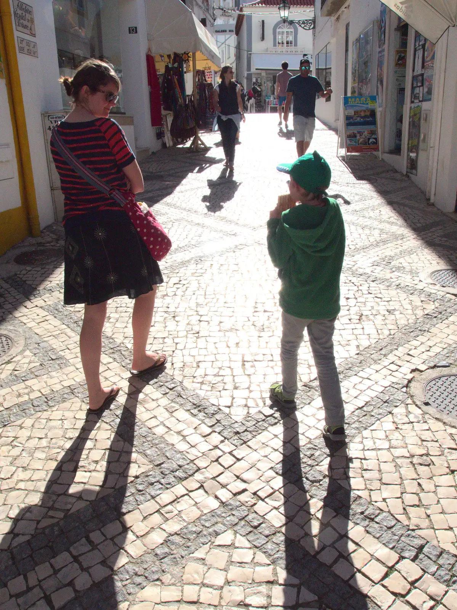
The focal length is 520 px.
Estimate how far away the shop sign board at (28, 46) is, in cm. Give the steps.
Opposite edges: (17, 36), (37, 57)
Physical size ≈ 35.1 cm
Size in the image = √((37 − 17)² + (57 − 36)²) = 29 px
Distance from the camera = focal length × physical size ÷ size in the image = 520 × 35.1 ÷ 29 = 629.4 cm
